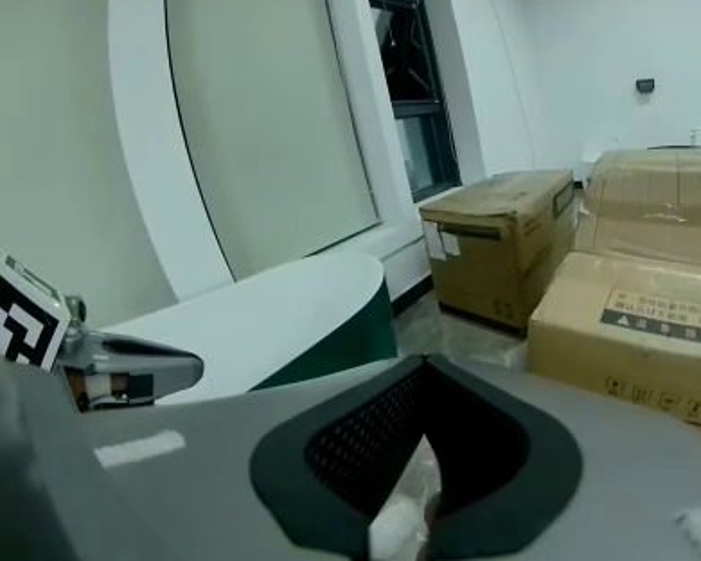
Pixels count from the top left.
The photo places the spot at pixel (x=471, y=94) at a depth of 132cm.
The spot at pixel (x=414, y=471) sits 71cm from the camera.
Measured from the camera, the spot at pixel (x=462, y=241) is 93cm away.
The scene depth at the spot at pixel (x=633, y=135) is 127cm.
The scene depth at the spot at pixel (x=529, y=407) is 7cm.
Looking through the camera, the spot at pixel (x=229, y=175) is about 102cm away.
The spot at pixel (x=642, y=231) appears at a camera distance of 41cm.
